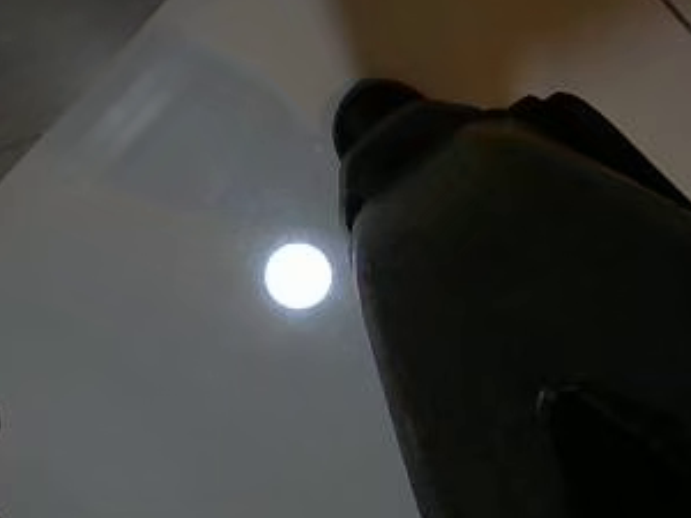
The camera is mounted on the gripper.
Query: Camera distance of the tiled floor located at column 153, row 440?
Result: ~0.661 m.
Query: I'd like the distance from the camera to pixel column 263, row 176.
Result: ~0.609 m.
Query: Tell me the distance between pixel column 263, row 176 and the tiled floor located at column 153, row 440.
Result: ~0.212 m.
Query: Give me the range from the camera to pixel column 199, row 212.
Result: ~0.614 m.
Query: Pixel column 298, row 339 is how far from the camera?
Result: ~0.646 m.
Query: Pixel column 132, row 424 is less than 0.28 m from camera, true?
Result: No.
Query: What's the depth of pixel column 203, row 176 in this frame?
Result: ~0.607 m.
